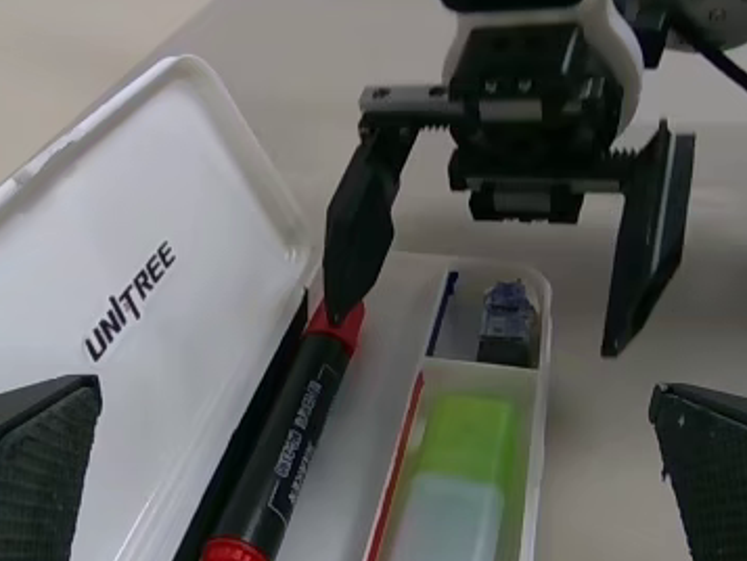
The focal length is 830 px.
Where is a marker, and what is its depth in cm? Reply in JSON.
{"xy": [243, 545], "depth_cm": 20.4}
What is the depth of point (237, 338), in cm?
26.7
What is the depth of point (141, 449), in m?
0.218
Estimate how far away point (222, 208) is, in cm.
27.7
